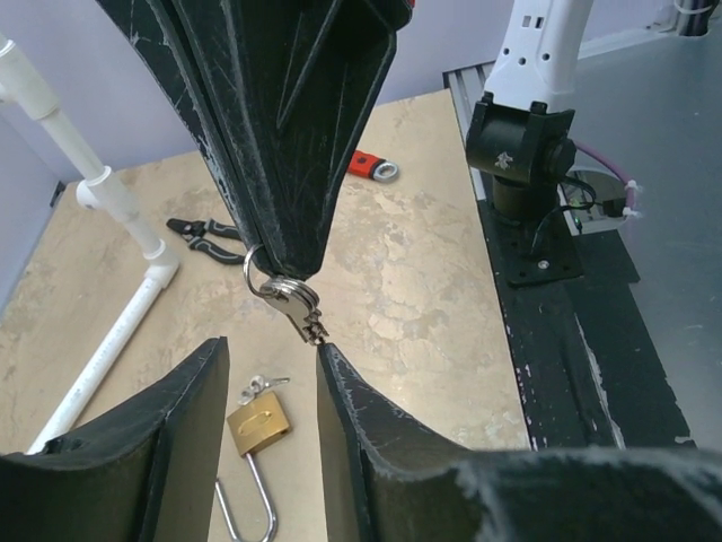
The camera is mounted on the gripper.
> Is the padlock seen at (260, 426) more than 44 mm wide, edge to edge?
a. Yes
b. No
a
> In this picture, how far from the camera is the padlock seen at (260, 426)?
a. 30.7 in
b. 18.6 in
b
